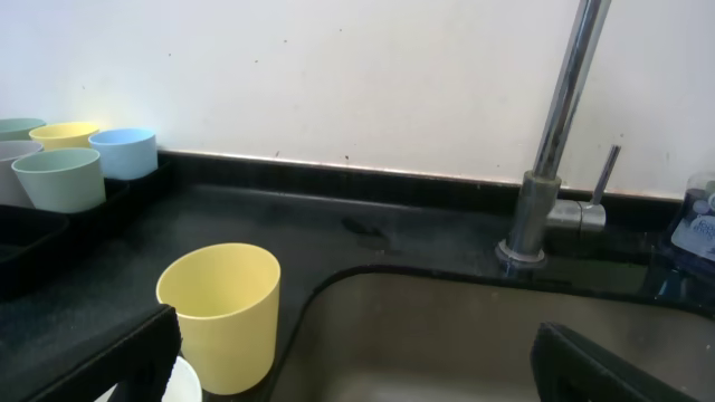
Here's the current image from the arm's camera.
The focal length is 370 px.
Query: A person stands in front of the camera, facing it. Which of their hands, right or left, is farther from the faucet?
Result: Right.
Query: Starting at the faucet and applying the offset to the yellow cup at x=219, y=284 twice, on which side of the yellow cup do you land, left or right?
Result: Left.
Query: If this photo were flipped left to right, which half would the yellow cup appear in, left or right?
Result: Right.
